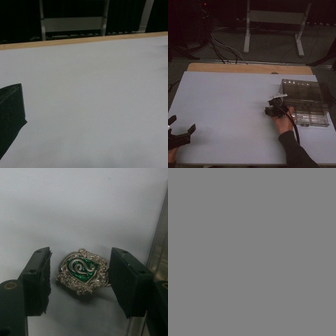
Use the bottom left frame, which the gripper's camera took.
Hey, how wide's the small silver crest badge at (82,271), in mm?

Around 38 mm.

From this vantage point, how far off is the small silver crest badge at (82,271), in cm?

Around 11.6 cm.

